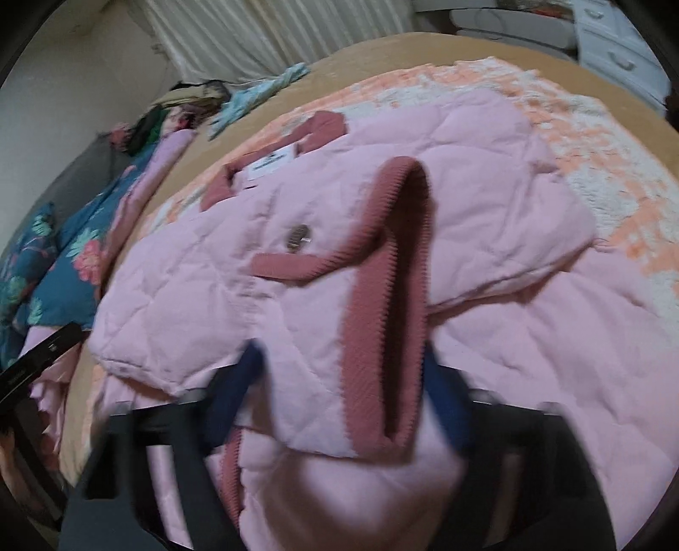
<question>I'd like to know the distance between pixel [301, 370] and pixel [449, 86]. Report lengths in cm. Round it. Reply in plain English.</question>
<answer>distance from pixel [301, 370] to pixel [449, 86] is roughly 42 cm</answer>
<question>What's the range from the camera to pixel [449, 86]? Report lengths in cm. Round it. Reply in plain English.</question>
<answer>The distance from the camera to pixel [449, 86] is 29 cm.</answer>
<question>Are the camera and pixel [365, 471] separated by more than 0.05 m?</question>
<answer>yep</answer>
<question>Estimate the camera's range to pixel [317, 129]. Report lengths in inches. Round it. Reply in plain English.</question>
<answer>Along the camera's viewing axis, pixel [317, 129] is 11 in out.</answer>
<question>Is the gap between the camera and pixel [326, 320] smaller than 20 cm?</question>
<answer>yep</answer>
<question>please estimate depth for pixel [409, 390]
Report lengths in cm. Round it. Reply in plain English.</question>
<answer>From the lens, pixel [409, 390] is about 9 cm away.</answer>
